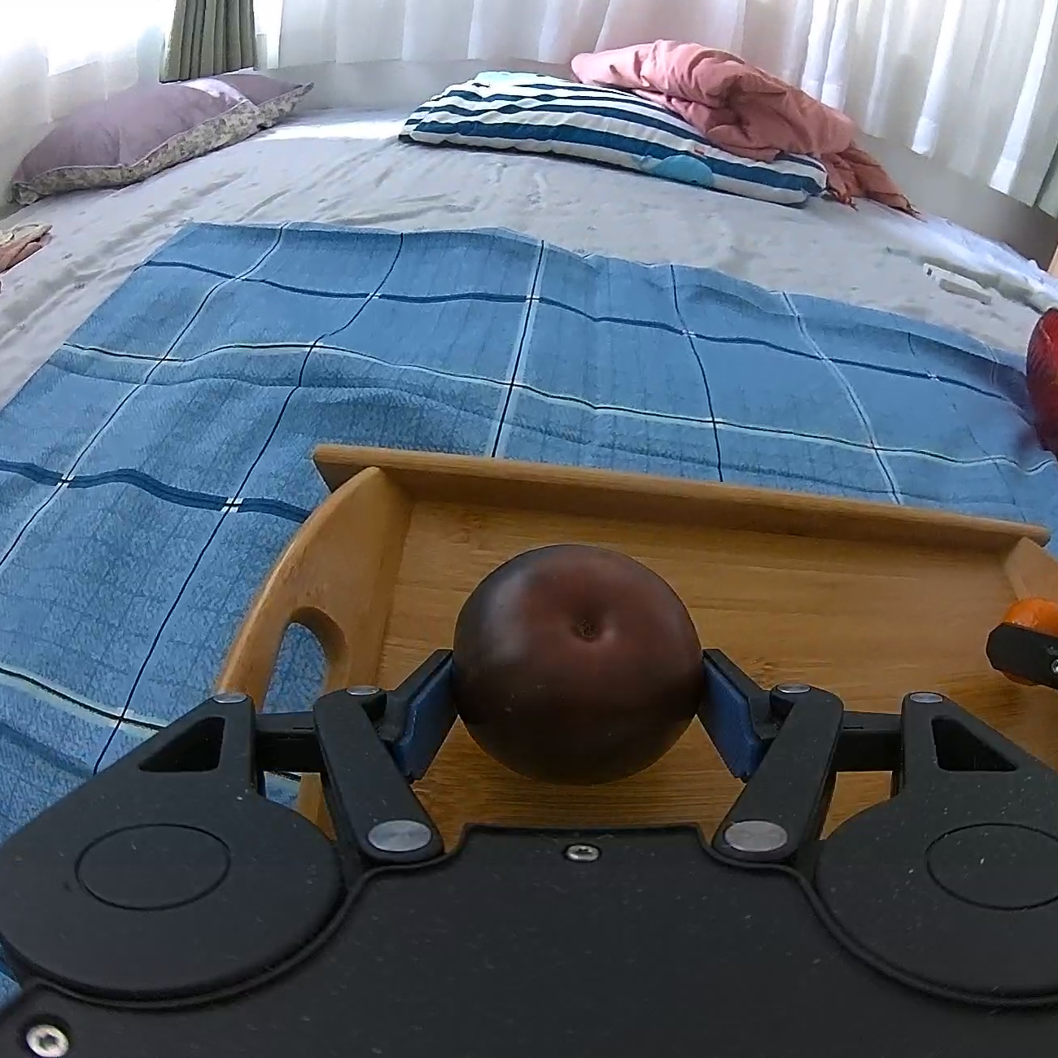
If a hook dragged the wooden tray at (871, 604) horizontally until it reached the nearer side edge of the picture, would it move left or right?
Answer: Right.
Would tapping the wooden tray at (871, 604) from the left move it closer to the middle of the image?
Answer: No.
